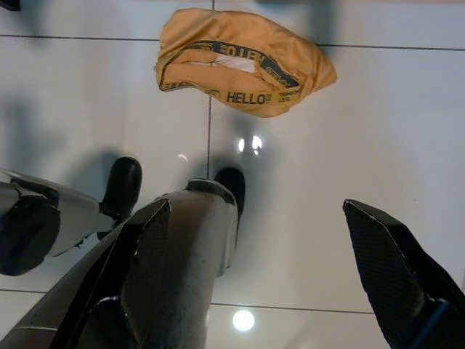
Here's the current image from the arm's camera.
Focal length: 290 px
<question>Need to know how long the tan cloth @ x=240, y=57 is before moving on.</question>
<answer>In real life, the tan cloth @ x=240, y=57 is about 35.1 cm long.</answer>
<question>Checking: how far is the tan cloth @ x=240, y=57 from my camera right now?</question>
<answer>In this image, the depth of the tan cloth @ x=240, y=57 is roughly 58.3 cm.</answer>
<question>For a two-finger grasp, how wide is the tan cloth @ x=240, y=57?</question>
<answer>The tan cloth @ x=240, y=57 measures 18.5 cm across.</answer>
